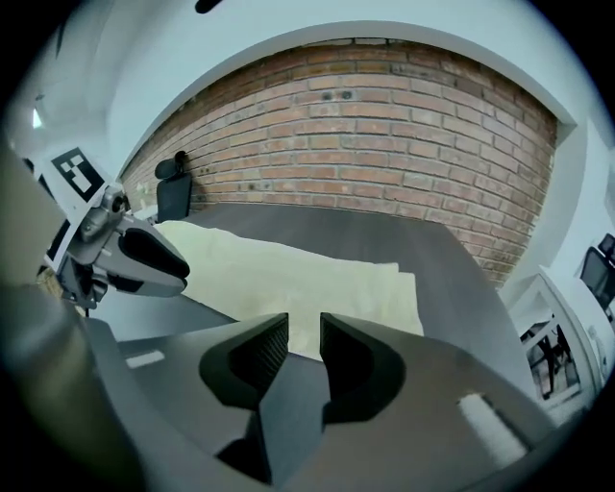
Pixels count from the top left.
> What's the camera depth reading for the brick wall at [384, 125]? It may not be in the frame, in which case answer absent.
Along the camera's viewing axis, the brick wall at [384, 125] is 15 in out.
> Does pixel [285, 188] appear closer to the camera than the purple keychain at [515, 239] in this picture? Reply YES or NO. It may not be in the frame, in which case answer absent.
absent
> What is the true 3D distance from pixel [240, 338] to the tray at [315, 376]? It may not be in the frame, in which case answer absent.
absent
